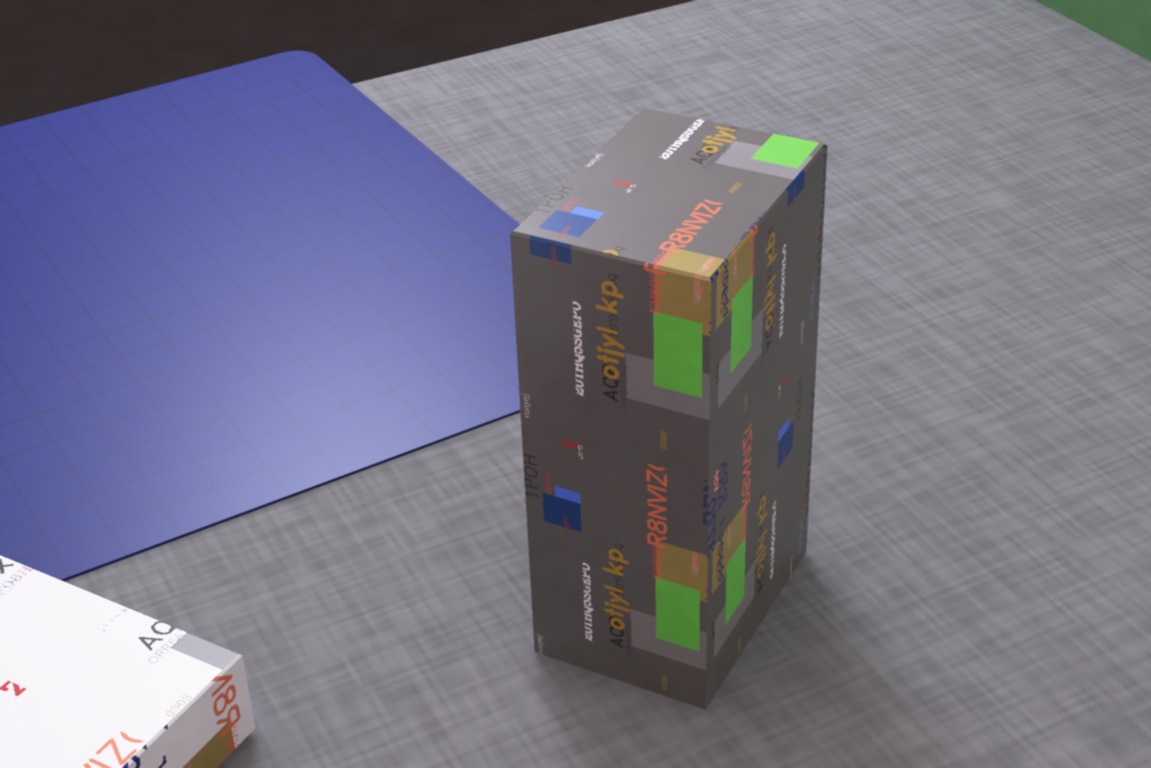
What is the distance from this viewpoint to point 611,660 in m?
0.598

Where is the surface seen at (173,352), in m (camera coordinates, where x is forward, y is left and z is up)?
(0.769, 0.168, 0.013)

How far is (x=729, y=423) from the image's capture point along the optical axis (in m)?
0.541

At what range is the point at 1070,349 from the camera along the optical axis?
75.3 centimetres

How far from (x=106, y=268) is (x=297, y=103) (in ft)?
0.574

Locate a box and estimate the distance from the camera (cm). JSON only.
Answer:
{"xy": [668, 396], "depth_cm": 52.7}

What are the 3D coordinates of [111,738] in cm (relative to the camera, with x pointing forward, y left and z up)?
(54.0, 13.6, -10.4)

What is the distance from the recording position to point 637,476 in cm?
54.9

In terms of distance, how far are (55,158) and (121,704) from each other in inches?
17.25

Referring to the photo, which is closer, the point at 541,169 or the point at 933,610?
the point at 933,610

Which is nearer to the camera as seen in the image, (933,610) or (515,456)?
(933,610)

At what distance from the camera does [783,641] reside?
0.615m

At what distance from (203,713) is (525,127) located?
0.448m

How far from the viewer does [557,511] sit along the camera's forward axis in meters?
0.573

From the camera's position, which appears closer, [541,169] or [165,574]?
[165,574]

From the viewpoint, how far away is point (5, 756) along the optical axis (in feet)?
1.757

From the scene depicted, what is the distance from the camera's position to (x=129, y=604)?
64.1 cm

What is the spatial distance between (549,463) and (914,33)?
1.751 ft
